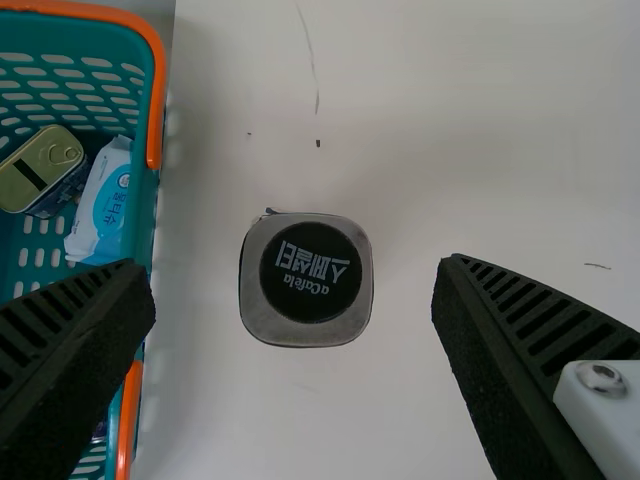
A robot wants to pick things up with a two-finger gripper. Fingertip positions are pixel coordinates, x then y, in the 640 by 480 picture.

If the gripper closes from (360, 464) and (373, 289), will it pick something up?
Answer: No

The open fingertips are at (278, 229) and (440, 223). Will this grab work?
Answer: No

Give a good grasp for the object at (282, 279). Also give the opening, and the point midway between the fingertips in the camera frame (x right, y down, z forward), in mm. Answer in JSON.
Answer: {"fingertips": [[217, 283], [391, 284]], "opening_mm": 76, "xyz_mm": [-6, 22, 169]}

